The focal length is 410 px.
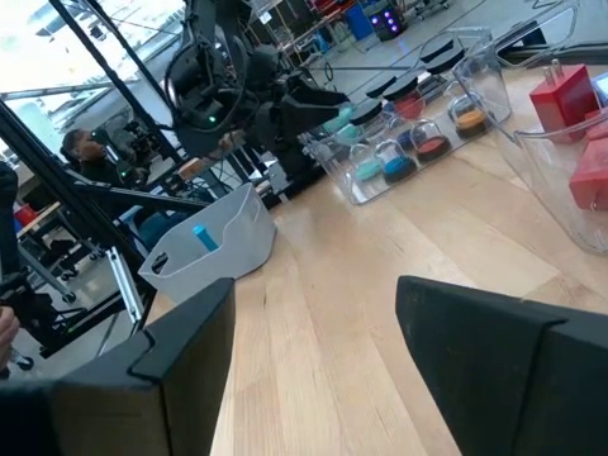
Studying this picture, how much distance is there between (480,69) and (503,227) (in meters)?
0.230

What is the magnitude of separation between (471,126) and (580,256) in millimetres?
267

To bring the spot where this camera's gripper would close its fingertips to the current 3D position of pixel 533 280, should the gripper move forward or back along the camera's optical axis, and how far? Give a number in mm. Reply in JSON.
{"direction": "forward", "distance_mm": 193}

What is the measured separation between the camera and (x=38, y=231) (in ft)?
11.272

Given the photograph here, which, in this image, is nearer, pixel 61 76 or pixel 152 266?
pixel 152 266

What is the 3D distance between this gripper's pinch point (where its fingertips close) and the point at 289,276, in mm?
405

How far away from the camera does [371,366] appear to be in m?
0.321

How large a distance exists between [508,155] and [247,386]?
14.11 inches

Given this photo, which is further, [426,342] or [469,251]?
[469,251]

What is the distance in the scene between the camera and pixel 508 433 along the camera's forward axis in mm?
66

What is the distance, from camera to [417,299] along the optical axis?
9.5cm

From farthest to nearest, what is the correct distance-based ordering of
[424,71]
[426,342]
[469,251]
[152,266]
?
1. [152,266]
2. [424,71]
3. [469,251]
4. [426,342]

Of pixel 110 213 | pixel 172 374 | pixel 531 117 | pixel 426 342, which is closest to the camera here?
pixel 172 374

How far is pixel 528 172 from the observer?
1.318 feet

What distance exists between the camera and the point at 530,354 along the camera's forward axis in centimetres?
6.2

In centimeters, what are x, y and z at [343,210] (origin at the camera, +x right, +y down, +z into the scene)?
(5.4, -2.3, 57.3)

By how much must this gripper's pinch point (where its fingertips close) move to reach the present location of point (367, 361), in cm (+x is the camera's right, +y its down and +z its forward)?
(4.5, 8.7, 21.9)

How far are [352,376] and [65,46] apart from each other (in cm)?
423.2

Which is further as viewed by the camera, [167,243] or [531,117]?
[167,243]

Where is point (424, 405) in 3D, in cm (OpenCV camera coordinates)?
(7.8, 11.5, 27.0)

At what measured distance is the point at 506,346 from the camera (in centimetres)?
6.7

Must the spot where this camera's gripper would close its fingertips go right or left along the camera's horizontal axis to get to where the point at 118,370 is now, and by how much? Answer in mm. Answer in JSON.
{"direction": "left", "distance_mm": 32}

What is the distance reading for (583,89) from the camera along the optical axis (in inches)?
15.53

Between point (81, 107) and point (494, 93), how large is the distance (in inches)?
157.33

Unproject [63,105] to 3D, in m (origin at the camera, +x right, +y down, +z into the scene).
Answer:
(-2.165, -1.101, 3.587)

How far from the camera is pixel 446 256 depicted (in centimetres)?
37.7

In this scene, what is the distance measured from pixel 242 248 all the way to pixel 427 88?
0.318 metres
